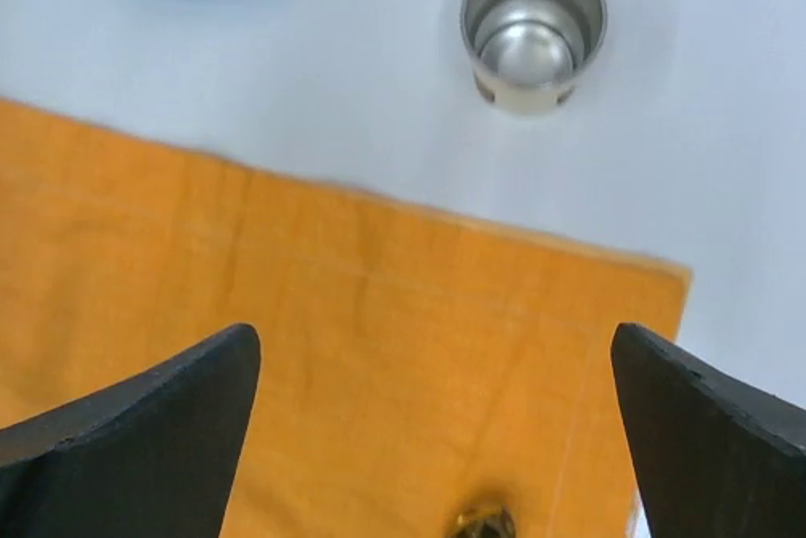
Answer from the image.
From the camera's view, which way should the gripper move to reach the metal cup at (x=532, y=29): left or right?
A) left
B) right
B
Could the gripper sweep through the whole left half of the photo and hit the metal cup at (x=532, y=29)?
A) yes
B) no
B
